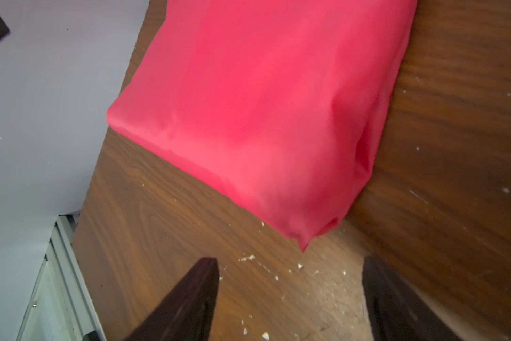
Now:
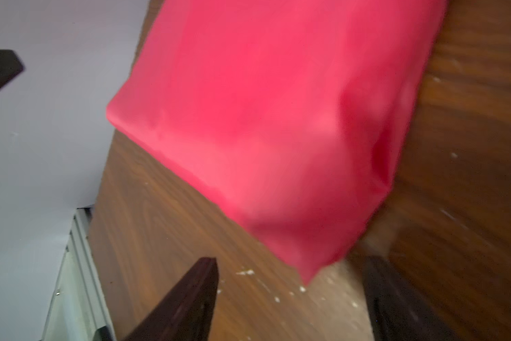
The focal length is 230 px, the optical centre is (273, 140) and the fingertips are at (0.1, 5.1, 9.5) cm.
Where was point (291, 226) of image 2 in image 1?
[293, 206]
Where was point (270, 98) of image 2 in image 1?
[273, 101]
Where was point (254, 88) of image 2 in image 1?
[258, 92]
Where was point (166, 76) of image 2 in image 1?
[175, 80]
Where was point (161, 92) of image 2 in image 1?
[169, 94]
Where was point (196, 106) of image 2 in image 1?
[205, 106]
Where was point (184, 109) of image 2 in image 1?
[193, 109]
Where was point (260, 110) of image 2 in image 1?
[264, 110]
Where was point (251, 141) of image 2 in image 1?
[258, 139]
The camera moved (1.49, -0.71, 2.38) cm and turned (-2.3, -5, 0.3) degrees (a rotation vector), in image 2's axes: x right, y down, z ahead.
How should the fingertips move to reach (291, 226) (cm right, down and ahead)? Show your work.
Same point in image 1: (293, 206)
Lens distortion: small
With the camera's turn undone = (293, 206) rotated by (2.3, 5, -0.3) degrees = (313, 197)
Shift in y = 197 - 226 = -29 px
Pixels from centre = 197 - 140 = 57 px
Depth = (focal length * move down - pixels from centre * move ahead) / shift = (230 * (-0.71) - 57 * 2.38) / (-29) = (-163.3 - 135.66) / (-29) = -298.96 / (-29) = 10.3 cm
Right of the camera: about 0.8 cm
Down from the camera: about 3.6 cm
Offset = (right, down, depth) - fingertips = (0.8, 3.6, 10.3) - (0.1, 5.1, 9.5) = (0.7, -1.5, 0.8) cm
Between the fingers? maybe
